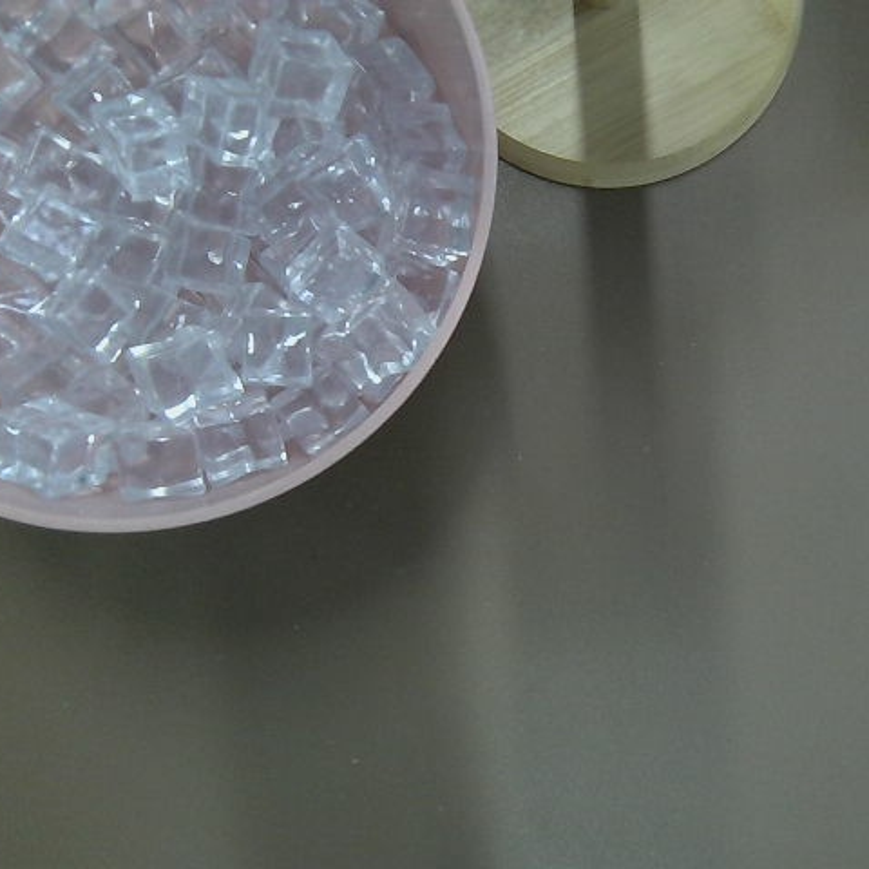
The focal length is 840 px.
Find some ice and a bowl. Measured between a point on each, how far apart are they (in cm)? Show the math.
Ice: pixel (183, 375), depth ≈ 25.7 cm
Bowl: pixel (437, 28), depth ≈ 24.3 cm
Difference in the image plane ≈ 12.8 cm
Depth difference = 25.7 - 24.3 = 1.4 cm
Total distance = √(difference in the image plane² + depth difference²) = √(12.8² + 1.4²) = 12.9 cm
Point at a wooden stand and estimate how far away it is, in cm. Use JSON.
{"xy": [618, 91], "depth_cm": 31.6}
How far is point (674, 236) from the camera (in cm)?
32.6
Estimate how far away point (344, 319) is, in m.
0.25
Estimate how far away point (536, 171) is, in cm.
32.3
